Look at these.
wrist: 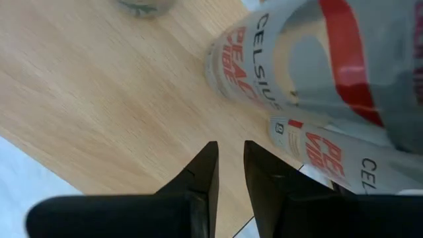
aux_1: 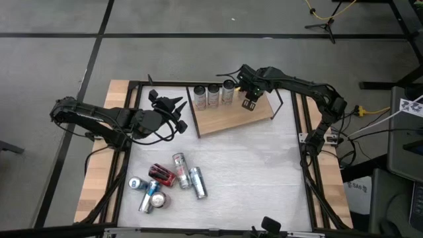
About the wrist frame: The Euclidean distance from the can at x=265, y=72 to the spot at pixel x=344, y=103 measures 3.5 cm.
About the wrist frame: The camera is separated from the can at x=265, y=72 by 9.3 cm.
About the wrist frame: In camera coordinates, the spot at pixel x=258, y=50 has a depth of 9.4 cm.
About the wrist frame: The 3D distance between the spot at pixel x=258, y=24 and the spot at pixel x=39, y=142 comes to 16.6 cm.
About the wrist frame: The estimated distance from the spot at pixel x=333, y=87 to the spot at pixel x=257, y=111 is 12.1 cm.
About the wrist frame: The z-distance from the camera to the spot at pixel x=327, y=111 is 7.8 cm.
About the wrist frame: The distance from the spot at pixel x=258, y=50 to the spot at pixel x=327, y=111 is 3.9 cm.
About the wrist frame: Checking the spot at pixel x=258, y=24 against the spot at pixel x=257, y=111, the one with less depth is the spot at pixel x=258, y=24.
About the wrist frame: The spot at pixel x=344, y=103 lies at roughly 6.8 cm from the camera.
